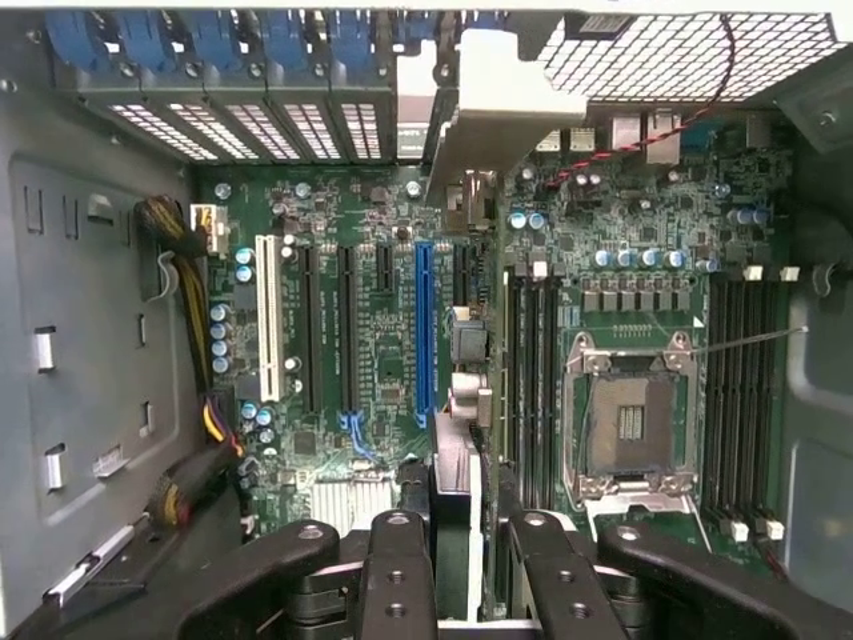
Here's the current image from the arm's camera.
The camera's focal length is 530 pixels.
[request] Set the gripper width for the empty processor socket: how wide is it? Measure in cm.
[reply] 4.8 centimeters.
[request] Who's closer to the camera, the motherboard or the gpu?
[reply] The gpu.
